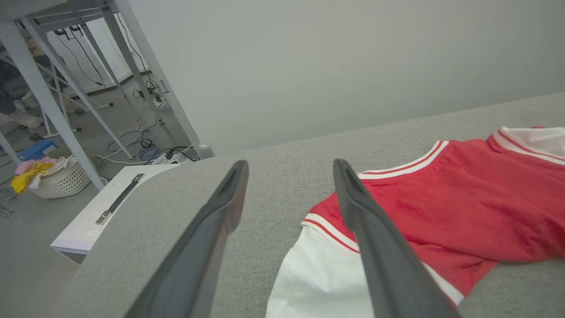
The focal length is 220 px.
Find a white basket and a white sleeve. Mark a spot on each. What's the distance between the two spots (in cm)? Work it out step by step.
White basket: at (63, 183), depth ≈ 96.8 cm
White sleeve: at (320, 289), depth ≈ 17.8 cm
Gap in the image plane ≈ 105.5 cm
Depth gap = 96.8 - 17.8 = 79.0 cm
Distance = sqrt(gap in the image plane^2 + depth gap^2) = sqrt(105.5^2 + 79.0^2) = 131.8 cm
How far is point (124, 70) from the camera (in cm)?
247.2
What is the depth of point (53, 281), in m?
0.682
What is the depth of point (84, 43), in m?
1.904
